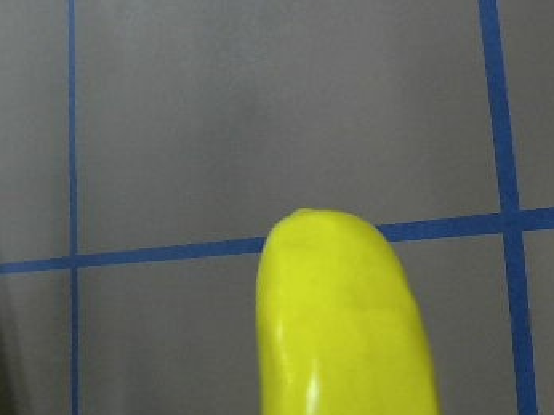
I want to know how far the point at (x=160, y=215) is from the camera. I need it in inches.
21.8
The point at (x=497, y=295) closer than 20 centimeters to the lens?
no
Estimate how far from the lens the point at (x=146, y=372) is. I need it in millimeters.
559
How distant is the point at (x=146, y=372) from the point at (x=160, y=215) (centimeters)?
11.7
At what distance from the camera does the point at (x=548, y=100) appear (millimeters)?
344
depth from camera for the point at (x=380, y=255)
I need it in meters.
0.165
